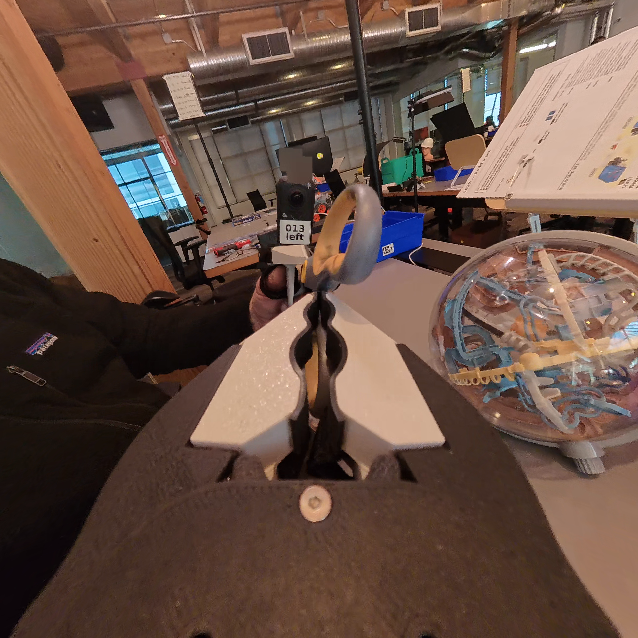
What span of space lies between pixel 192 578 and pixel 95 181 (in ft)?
3.130

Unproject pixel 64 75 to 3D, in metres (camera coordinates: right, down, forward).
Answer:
(-3.536, -3.379, 3.716)

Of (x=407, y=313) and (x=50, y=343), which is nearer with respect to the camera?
(x=50, y=343)

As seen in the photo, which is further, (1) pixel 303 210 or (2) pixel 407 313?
(2) pixel 407 313

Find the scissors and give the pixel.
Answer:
(348, 241)

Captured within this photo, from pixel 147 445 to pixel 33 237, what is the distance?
3751 millimetres

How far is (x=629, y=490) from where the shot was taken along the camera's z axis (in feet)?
0.765

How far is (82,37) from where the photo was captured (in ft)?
11.683

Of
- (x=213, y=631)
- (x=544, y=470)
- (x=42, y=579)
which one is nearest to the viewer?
(x=213, y=631)

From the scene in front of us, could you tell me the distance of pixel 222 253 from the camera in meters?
1.122

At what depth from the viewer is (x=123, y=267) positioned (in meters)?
0.780

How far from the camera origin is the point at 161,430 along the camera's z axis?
66 mm

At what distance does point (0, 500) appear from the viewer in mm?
196

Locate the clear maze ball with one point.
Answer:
[538,348]

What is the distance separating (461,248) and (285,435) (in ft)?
2.894

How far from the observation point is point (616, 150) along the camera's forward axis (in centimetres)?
38.5

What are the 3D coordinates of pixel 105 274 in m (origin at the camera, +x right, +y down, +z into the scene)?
(-0.615, -0.129, 0.771)

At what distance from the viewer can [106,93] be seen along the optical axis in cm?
466.1

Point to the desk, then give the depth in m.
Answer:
(386, 303), 0.619 m

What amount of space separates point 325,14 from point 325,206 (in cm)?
559.6
